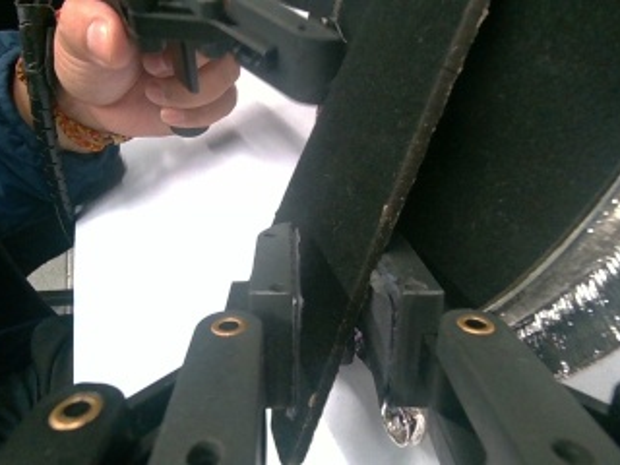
The distance from the camera to the black easel stand near (367, 194) is 8.7 centimeters.
Point (148, 210) lies at roughly 25.1 centimeters from the camera.
In this image, the depth of point (119, 446) is roughly 5.3 centimeters.
Seen from the camera, point (555, 438) lies at a depth of 4.8 centimeters.
In camera coordinates, point (64, 126) has a depth of 24.7 centimeters.
Comparing point (233, 341) with point (398, 250), the nearer to the camera is point (233, 341).
Relative to the camera, point (314, 291) sits at a depth of 9.7 centimeters.
